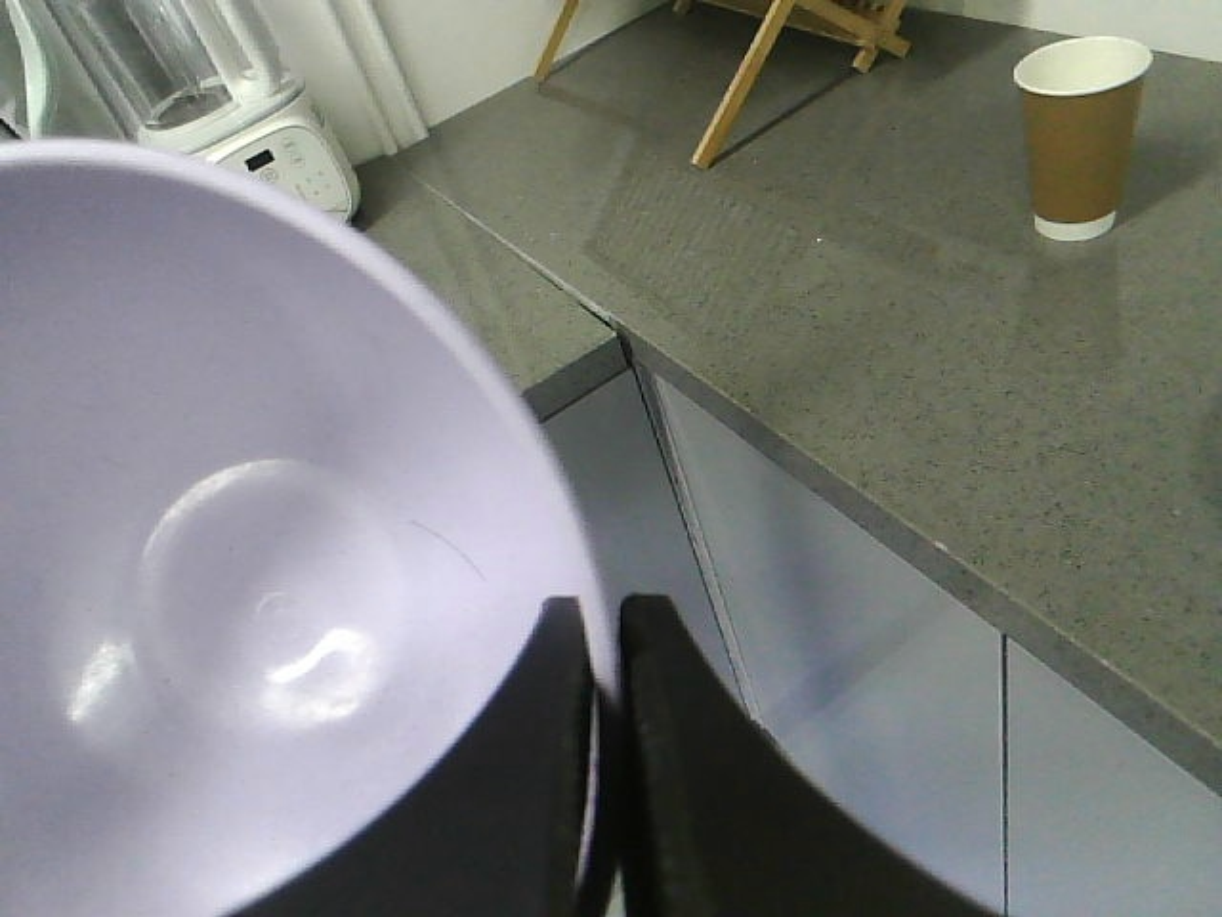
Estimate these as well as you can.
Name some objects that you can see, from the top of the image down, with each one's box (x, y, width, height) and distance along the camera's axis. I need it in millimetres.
- white kitchen appliance: [6, 0, 353, 218], 1085 mm
- brown paper cup: [1014, 36, 139, 205], 660 mm

